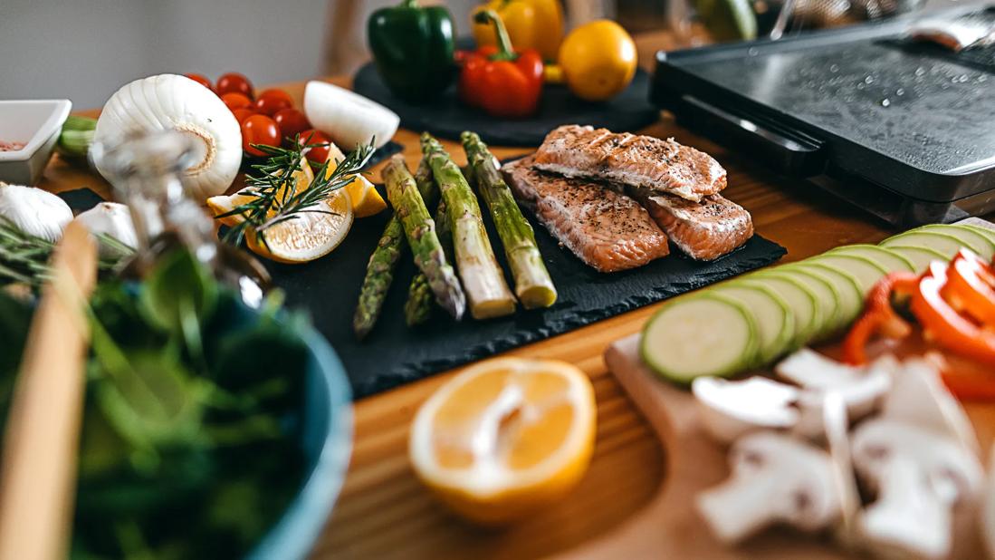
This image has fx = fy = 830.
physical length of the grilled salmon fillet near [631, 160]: 12.7 centimetres
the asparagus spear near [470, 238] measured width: 2.0 centimetres
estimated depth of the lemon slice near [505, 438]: 35.2 centimetres
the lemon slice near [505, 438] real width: 6.3 centimetres
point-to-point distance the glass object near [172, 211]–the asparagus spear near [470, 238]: 18.6 centimetres
